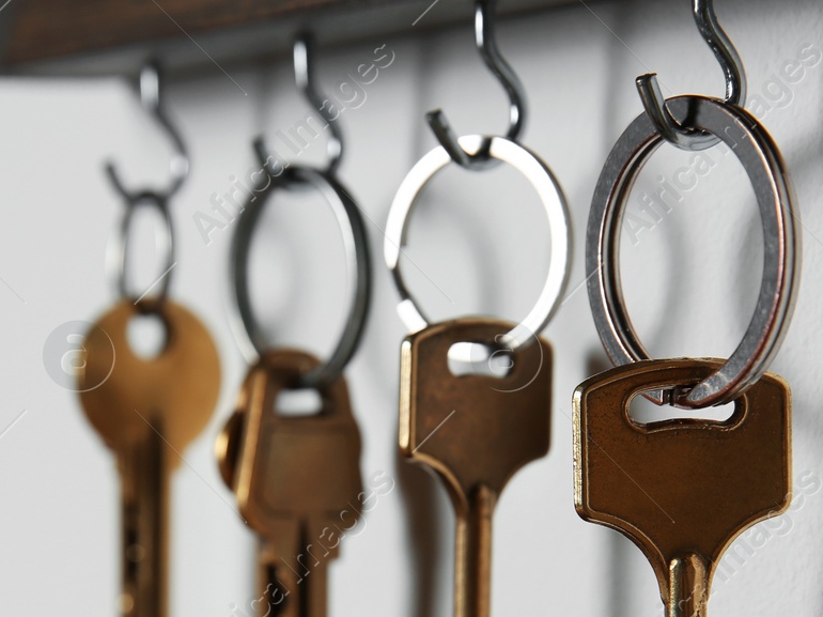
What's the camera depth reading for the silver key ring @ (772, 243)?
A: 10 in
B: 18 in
A
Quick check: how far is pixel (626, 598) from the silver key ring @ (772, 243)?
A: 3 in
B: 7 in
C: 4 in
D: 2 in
A
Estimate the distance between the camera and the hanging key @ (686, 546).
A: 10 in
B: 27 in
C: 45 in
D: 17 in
A
